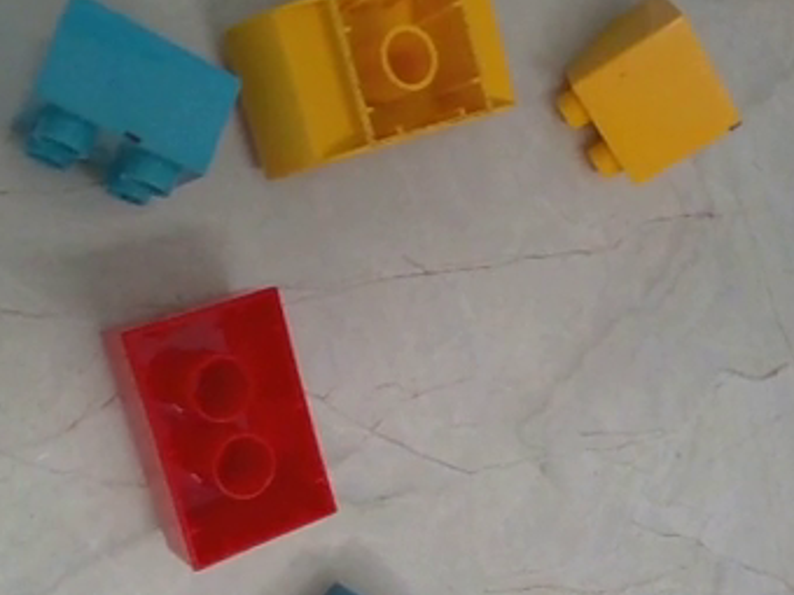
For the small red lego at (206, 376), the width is 33 millimetres.
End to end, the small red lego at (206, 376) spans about 47 millimetres.
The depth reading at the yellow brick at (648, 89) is 217 millimetres.
